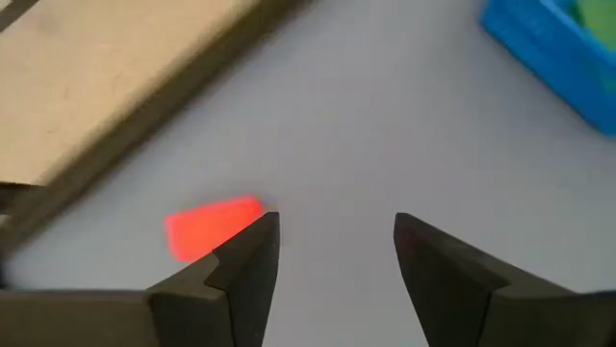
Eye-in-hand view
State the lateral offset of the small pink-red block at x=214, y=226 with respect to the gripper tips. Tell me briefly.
I'd say 72 mm to the left.

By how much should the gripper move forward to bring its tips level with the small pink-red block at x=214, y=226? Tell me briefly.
Approximately 78 mm.

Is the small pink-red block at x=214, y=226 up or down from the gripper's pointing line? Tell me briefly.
The gripper should go down.

